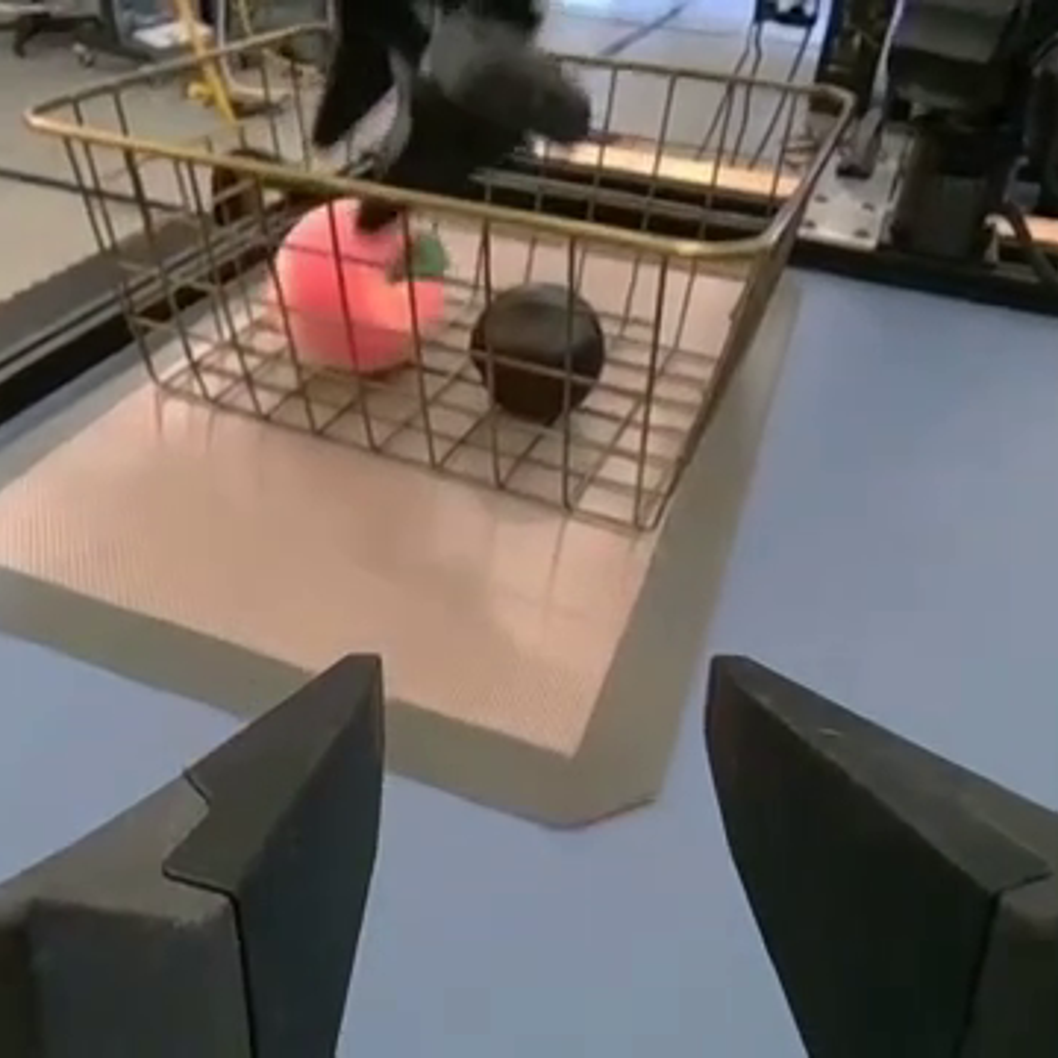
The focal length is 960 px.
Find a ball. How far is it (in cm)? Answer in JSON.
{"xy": [539, 342], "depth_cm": 39.0}
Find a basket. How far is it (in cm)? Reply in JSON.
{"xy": [709, 189], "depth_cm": 65.0}
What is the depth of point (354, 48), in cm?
41.3
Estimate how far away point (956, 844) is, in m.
0.063
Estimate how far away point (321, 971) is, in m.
0.080
